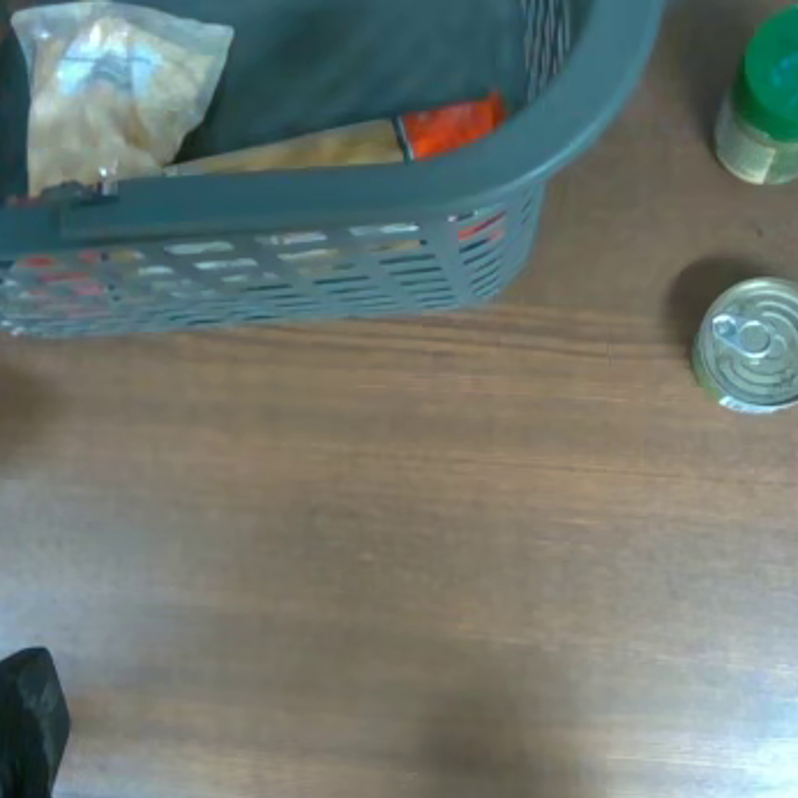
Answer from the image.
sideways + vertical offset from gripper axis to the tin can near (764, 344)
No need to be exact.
Right: 18 centimetres, down: 7 centimetres

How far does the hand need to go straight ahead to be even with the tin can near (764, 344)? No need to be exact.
About 34 centimetres

